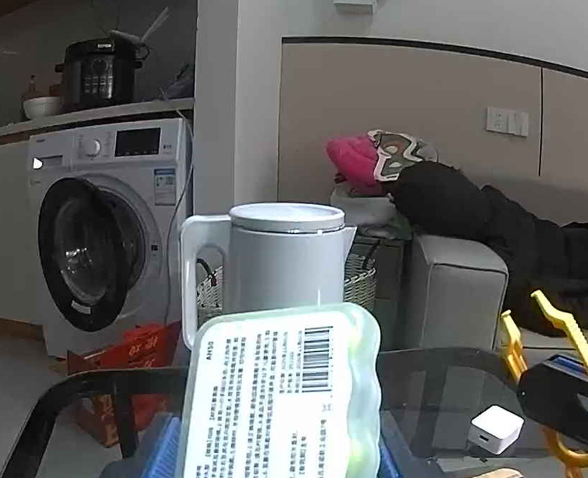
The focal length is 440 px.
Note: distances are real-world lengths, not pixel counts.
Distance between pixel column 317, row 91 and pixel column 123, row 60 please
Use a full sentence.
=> The distance from pixel column 317, row 91 to pixel column 123, row 60 is 2.4 ft.
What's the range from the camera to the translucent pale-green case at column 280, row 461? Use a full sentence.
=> The distance from the camera to the translucent pale-green case at column 280, row 461 is 0.3 ft.
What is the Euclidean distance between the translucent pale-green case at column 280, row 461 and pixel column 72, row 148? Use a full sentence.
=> The distance of the translucent pale-green case at column 280, row 461 from pixel column 72, row 148 is about 4.6 ft.
